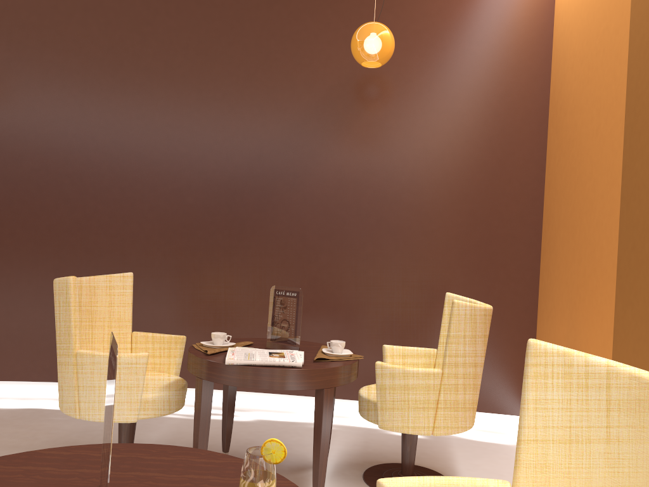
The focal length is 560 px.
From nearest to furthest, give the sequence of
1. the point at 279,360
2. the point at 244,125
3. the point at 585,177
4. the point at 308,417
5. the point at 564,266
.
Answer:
the point at 279,360 → the point at 585,177 → the point at 564,266 → the point at 308,417 → the point at 244,125

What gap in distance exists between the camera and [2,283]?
4198 millimetres

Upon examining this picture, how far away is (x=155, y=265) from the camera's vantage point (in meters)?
4.35

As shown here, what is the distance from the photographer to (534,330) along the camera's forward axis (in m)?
4.16

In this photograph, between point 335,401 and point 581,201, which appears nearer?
point 581,201

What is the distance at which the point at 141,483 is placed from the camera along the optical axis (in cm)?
119

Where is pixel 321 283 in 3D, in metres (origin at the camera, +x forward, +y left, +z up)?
(4.34, 0.02, -0.31)

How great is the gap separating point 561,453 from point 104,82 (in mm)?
4163

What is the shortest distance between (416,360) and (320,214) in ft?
4.85

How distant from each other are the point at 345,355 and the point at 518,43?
9.36 ft

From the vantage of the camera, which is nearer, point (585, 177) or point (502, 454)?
point (585, 177)

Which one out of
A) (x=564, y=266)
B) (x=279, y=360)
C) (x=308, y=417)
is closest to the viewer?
(x=279, y=360)

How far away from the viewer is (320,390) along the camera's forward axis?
2571 millimetres

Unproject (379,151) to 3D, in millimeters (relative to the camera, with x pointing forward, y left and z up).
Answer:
(4336, -428, 707)

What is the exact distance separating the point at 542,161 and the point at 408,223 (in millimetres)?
1088

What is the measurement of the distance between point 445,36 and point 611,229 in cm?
222

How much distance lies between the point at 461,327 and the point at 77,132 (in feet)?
10.7

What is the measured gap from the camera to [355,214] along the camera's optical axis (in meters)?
4.34

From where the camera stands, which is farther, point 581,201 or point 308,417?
point 308,417

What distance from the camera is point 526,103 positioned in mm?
4218

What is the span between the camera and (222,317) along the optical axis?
4.36 metres

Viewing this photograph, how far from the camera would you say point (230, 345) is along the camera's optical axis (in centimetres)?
287

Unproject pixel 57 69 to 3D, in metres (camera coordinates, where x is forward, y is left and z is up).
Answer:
(4.29, 2.04, 1.33)
